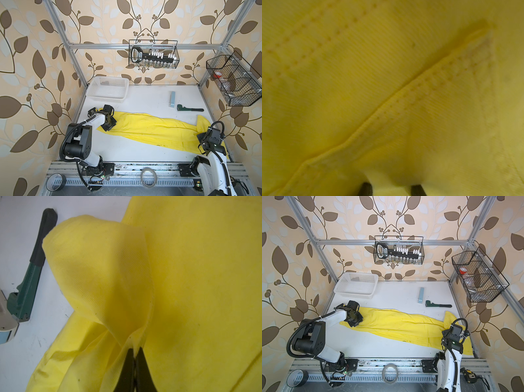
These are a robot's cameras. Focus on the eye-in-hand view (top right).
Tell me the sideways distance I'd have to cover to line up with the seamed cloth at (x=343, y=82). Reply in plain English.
In the left-right direction, the seamed cloth at (x=343, y=82) is displaced from the claw by 0.9 in to the left.
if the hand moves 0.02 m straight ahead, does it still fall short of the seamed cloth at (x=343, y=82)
No
